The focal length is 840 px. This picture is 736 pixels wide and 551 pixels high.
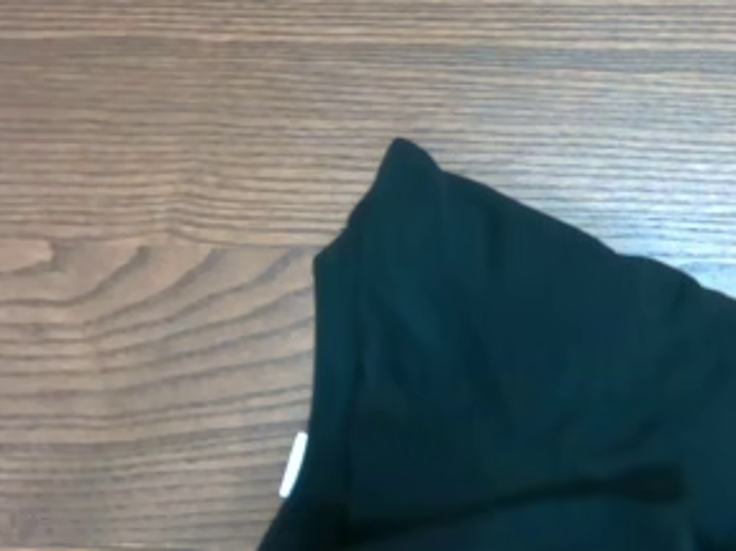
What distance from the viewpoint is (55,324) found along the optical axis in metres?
0.365

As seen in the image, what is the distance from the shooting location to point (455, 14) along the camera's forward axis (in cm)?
36.1

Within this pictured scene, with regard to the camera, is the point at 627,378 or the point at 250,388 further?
the point at 250,388

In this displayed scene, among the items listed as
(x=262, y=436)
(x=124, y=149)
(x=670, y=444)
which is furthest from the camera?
(x=124, y=149)

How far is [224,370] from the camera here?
0.350 metres

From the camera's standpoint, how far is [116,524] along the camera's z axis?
345mm

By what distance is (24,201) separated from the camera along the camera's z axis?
0.377 meters

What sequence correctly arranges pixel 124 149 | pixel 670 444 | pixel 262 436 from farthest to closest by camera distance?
1. pixel 124 149
2. pixel 262 436
3. pixel 670 444

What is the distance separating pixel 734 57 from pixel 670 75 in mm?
29

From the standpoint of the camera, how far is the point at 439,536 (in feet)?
1.035

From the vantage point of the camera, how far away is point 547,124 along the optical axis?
34.5cm

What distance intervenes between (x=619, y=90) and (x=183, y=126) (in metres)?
0.183

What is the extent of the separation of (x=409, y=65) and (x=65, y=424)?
0.201 metres

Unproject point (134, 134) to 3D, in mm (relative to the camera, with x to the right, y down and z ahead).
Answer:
(-93, -58, 375)

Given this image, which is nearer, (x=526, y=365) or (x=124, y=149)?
(x=526, y=365)

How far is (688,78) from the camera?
13.32 inches

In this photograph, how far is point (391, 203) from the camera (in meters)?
0.348

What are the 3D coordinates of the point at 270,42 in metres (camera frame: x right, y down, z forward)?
(-0.038, -0.098, 0.373)

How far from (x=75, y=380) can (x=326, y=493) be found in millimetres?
111

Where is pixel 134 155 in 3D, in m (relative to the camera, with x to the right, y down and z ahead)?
(-0.093, -0.049, 0.373)

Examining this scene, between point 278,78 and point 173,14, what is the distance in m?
0.054

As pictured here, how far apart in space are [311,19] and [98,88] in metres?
0.093

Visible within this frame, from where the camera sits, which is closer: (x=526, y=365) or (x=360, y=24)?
(x=526, y=365)
